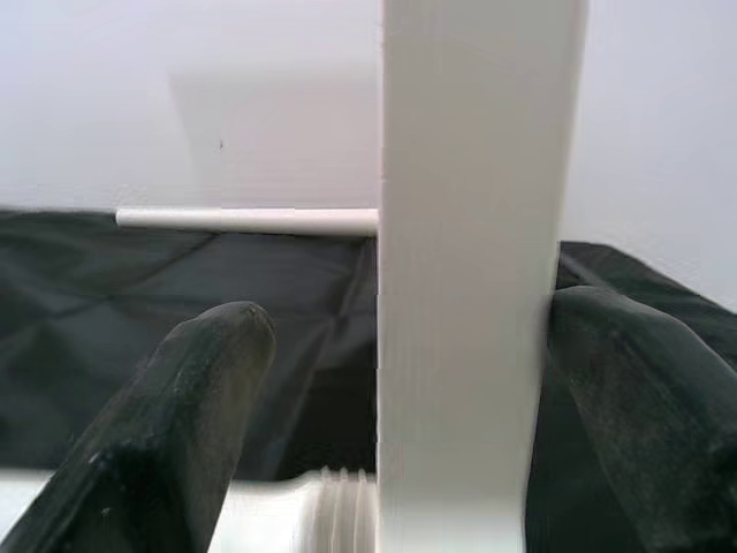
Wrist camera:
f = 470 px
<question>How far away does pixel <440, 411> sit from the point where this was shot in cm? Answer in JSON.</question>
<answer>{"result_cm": 10.1}</answer>
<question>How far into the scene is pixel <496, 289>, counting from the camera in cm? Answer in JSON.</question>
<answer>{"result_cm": 9.2}</answer>
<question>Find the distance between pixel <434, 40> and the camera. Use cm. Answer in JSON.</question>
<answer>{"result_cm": 8.1}</answer>
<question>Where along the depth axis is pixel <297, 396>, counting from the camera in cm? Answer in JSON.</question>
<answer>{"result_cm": 27.2}</answer>
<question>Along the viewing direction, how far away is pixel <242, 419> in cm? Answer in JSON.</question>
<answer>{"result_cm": 8.5}</answer>
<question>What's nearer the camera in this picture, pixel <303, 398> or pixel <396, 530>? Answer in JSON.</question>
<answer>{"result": "pixel <396, 530>"}</answer>
